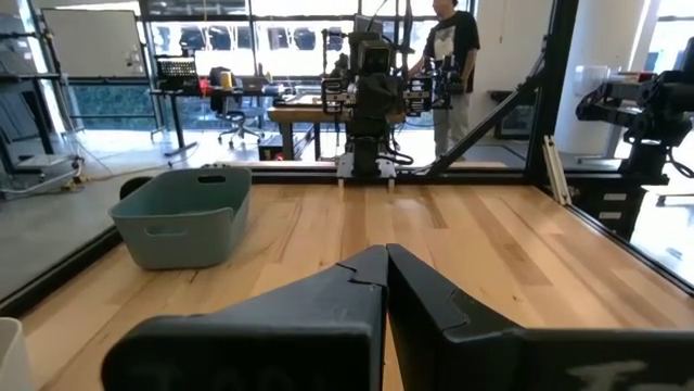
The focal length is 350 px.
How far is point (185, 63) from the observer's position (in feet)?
13.473

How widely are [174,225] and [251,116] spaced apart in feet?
14.570

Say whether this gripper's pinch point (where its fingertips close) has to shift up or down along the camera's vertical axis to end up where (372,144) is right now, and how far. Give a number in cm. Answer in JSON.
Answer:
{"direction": "up", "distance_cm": 13.3}

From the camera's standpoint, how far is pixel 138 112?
4.496 m

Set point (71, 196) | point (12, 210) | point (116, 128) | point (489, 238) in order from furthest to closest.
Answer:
point (116, 128), point (71, 196), point (12, 210), point (489, 238)

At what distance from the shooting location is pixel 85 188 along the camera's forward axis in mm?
3301

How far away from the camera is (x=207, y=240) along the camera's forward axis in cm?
42.8

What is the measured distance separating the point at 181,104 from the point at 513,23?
4344mm

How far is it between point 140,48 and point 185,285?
4720 millimetres

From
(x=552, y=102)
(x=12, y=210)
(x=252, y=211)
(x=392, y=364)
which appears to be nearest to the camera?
(x=392, y=364)

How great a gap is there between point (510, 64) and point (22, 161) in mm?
5658

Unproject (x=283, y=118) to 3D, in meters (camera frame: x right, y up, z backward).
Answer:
(-0.383, 0.460, -2.015)

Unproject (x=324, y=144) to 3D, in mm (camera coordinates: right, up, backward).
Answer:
(-244, 516, -3358)

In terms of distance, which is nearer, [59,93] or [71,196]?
[71,196]

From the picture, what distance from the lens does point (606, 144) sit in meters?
3.785

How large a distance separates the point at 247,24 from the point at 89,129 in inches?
106.72

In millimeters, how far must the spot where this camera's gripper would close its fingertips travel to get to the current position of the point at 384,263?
20

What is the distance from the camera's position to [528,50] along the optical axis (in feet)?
14.643

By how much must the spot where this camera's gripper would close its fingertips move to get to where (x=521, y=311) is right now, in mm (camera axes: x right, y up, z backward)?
(169, -98, -258)

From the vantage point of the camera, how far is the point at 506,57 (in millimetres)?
4508

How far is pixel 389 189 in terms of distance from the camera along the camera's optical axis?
2.380 feet

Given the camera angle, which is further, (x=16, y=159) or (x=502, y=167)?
(x=16, y=159)

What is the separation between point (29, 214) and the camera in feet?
8.978

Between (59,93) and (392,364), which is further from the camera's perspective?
(59,93)

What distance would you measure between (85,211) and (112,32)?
8.083 feet

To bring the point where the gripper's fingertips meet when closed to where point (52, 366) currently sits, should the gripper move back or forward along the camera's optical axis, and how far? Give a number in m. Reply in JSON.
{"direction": "forward", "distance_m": 0.192}

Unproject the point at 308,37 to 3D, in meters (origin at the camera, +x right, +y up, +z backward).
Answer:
(-0.486, 1.873, -4.059)
